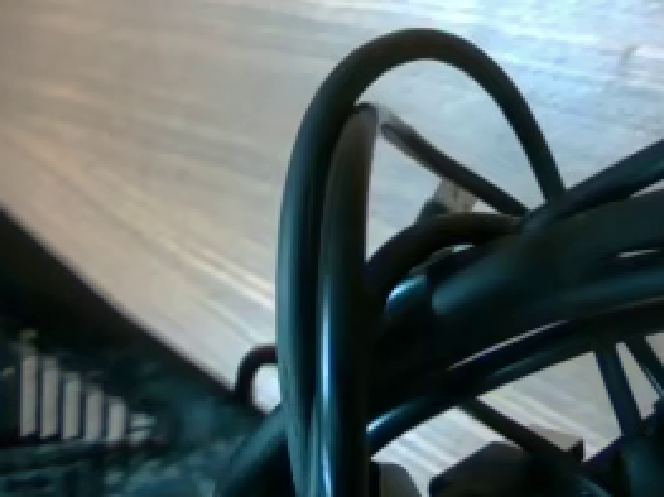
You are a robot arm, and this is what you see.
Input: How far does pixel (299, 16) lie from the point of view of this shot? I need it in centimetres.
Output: 37.6 cm
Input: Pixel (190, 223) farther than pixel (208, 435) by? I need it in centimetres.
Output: 31.0 cm
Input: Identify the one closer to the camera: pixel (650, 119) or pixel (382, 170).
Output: pixel (650, 119)
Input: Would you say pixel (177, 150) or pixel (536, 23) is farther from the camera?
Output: pixel (177, 150)
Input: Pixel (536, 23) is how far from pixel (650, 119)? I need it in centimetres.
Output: 5.5 cm
